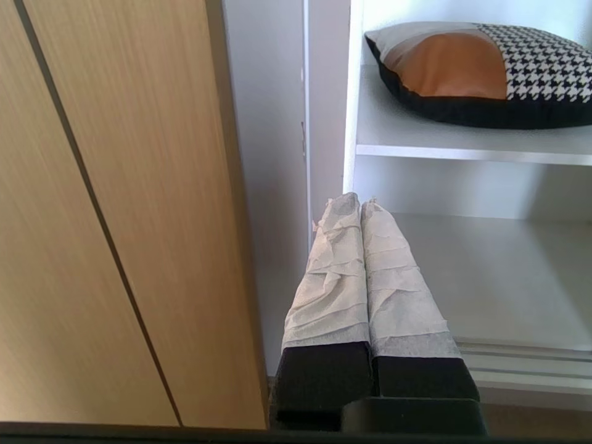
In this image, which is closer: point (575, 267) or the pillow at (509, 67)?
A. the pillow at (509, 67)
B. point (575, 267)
A
